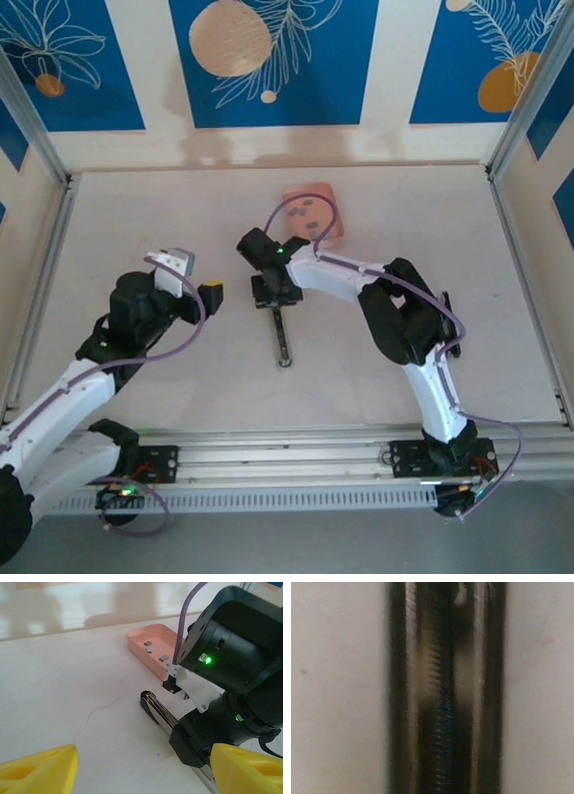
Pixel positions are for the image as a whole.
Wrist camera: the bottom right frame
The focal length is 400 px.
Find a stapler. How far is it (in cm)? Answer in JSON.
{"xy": [443, 683], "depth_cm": 8.3}
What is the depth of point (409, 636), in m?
0.083
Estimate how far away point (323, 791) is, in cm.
10.4
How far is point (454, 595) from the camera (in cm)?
8.1
